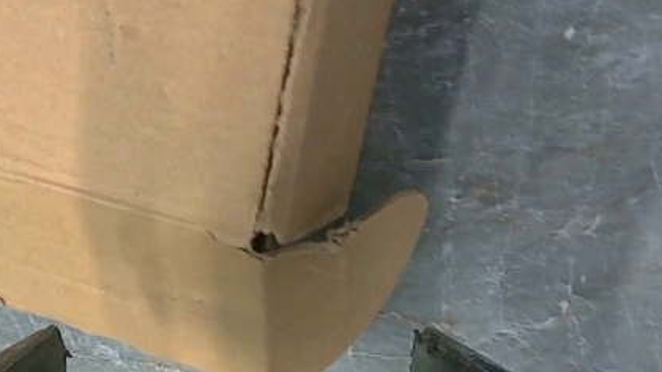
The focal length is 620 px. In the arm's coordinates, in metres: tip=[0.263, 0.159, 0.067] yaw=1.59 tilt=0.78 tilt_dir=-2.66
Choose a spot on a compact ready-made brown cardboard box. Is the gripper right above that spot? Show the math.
Compact ready-made brown cardboard box: at (76, 107)
Going straight down, the gripper lands at: (240, 340)
Offset right in the image ≈ -0.037 m
Offset up in the image ≈ 0.056 m
Image right, in the arm's axes = (cos(yaw), sin(yaw)) = (cos(1.59), sin(1.59)) = (-0.019, 1.000)
Image up, in the arm's axes = (-sin(yaw), cos(yaw)) = (-1.000, -0.019)
Move = offset right · image right + offset up · image up = -0.037 · (-0.019, 1.000) + 0.056 · (-1.000, -0.019) = (-0.055, -0.038) m
Goal = tip + move = (0.263, 0.159) + (-0.055, -0.038) = (0.208, 0.121) m
Distance to move = √((-0.055)² + (-0.038)²) = 0.067 m
Lined up (within 0.02 m)? 0.067 ≥ 0.02, so no
